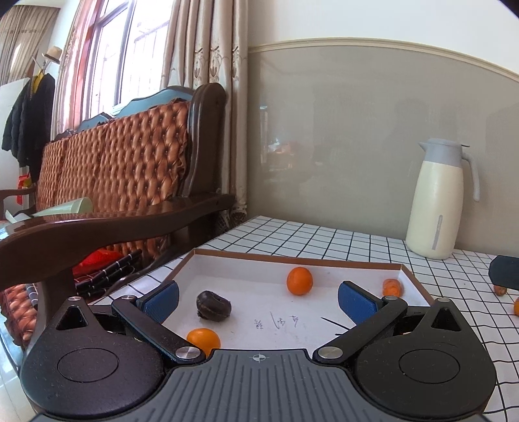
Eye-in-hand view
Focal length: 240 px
From the viewpoint of someone looking back toward the camera, is the tangerine at (299, 280) left of the dark shrivelled fruit at (213, 305)?
Answer:
yes
Poking the dark shrivelled fruit at (213, 305) so it drifts away from the shallow white box lid at (357, 264): left or right side, as the camera sees it?
Answer:
right
